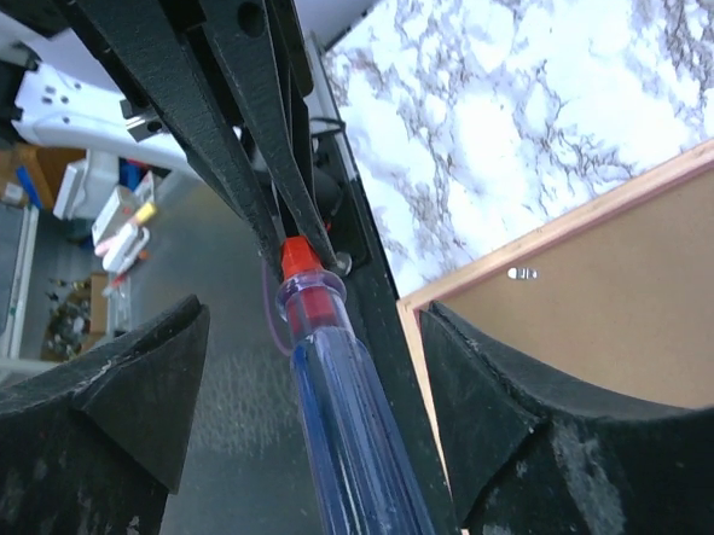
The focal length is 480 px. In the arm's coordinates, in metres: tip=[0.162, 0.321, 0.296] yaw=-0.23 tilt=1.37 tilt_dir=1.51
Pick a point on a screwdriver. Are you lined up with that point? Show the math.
Screwdriver: pixel (369, 493)
Going straight down, the gripper lands at: (312, 310)
Offset right in the image ≈ 0.037 m
Offset up in the image ≈ -0.050 m
Image right, in the arm's axes = (cos(yaw), sin(yaw)) = (cos(-0.23), sin(-0.23)) = (0.974, -0.228)
Image up, in the arm's axes = (-sin(yaw), cos(yaw)) = (0.228, 0.974)
Move = offset right * image right + offset up * image up = 0.037 * (0.974, -0.228) + (-0.050) * (0.228, 0.974) = (0.025, -0.057) m
Goal = tip + move = (0.162, 0.321) + (0.025, -0.057) = (0.187, 0.264) m
Distance to move = sqrt(0.025^2 + (-0.057)^2) = 0.062 m
Lined up (within 0.02 m)? 0.062 >= 0.02, so no
